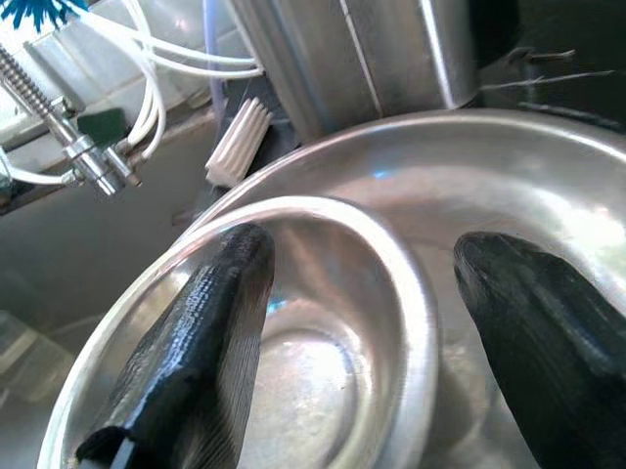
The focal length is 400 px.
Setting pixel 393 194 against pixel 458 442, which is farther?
pixel 393 194

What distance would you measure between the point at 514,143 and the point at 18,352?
2.139 feet

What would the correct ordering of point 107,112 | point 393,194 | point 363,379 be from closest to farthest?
1. point 363,379
2. point 393,194
3. point 107,112

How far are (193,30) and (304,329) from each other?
36.9 cm

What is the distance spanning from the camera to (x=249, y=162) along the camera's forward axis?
0.27 metres

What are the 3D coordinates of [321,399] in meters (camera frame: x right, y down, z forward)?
(0.004, 0.060, 0.133)

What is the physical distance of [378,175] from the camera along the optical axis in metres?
0.18

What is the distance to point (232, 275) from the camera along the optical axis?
0.07 m

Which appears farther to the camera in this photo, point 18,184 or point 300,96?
point 18,184

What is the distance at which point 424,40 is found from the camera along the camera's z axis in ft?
0.60

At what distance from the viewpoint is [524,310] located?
0.223 ft

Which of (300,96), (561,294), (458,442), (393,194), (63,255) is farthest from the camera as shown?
(63,255)

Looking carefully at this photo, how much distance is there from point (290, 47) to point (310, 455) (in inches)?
6.94

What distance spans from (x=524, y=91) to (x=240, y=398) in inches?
8.52

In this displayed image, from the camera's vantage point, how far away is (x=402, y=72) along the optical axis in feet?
0.63

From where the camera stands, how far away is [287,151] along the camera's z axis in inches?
10.58

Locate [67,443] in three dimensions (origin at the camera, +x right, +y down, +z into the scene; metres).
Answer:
(-0.076, 0.069, 0.122)

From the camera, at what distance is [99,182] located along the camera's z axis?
1.039 ft

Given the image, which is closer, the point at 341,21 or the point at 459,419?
the point at 459,419

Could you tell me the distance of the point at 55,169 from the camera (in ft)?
1.57

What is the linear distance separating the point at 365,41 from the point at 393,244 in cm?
11.9

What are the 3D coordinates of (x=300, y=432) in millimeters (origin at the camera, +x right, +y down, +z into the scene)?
(-3, 68, 128)
